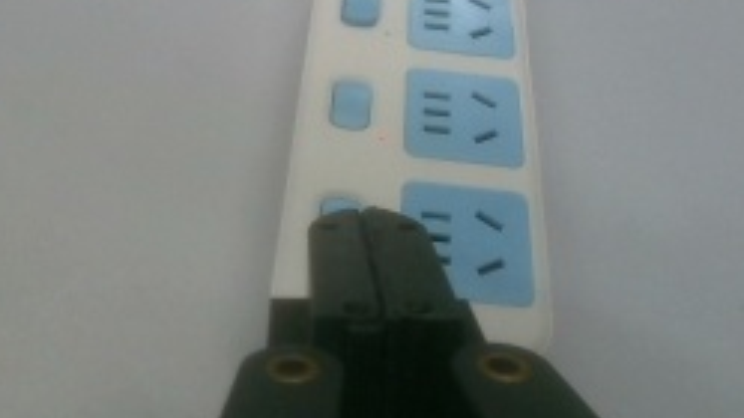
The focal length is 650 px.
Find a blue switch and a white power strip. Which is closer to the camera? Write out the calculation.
Blue switch: pixel (360, 7), depth ~ 21.2 cm
White power strip: pixel (416, 129), depth ~ 18.8 cm
Compare the depths: 18.8 < 21.2
Closer to the camera: white power strip
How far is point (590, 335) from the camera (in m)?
0.190
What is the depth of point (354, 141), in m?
0.186
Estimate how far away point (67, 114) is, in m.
0.222
